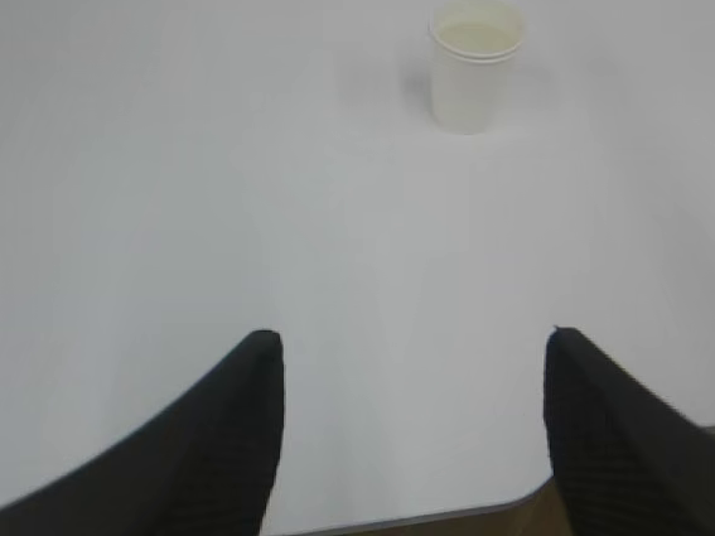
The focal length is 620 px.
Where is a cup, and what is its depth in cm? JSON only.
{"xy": [477, 30], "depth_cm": 48.9}
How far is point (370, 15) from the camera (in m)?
0.601
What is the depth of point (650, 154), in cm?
50.0
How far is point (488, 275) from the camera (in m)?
0.424
